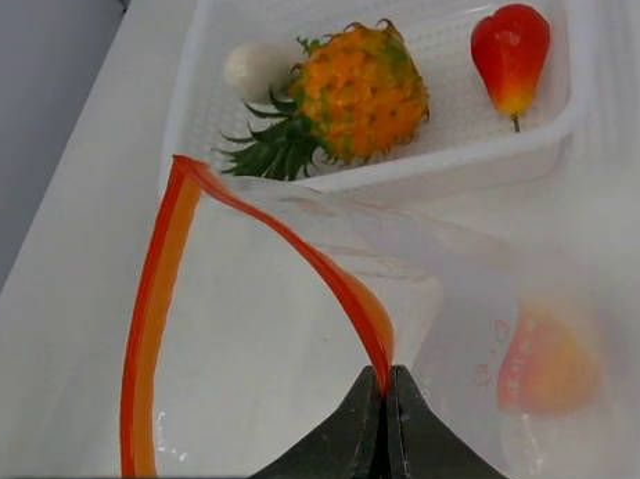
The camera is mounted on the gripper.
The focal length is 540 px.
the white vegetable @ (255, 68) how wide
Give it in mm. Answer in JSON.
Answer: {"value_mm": 45}
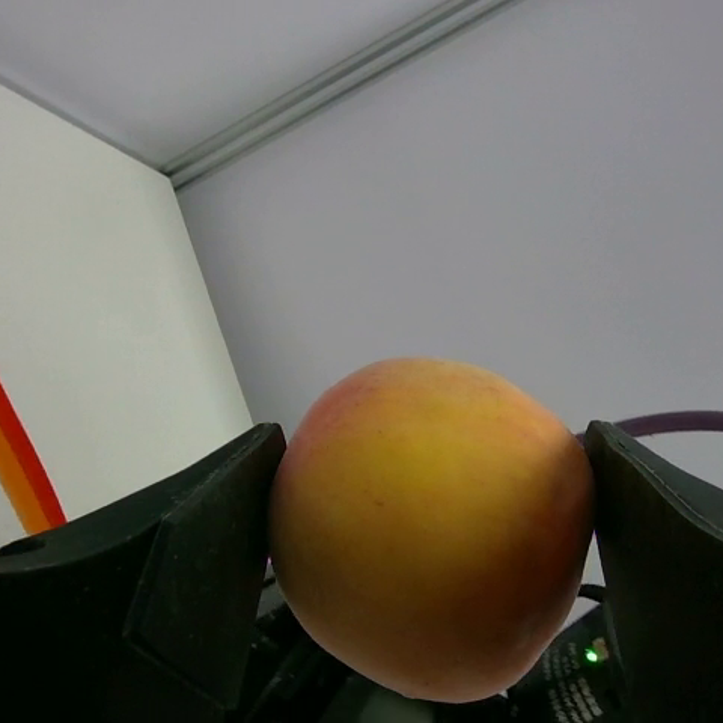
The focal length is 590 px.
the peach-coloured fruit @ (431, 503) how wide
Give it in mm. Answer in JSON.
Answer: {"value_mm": 64}
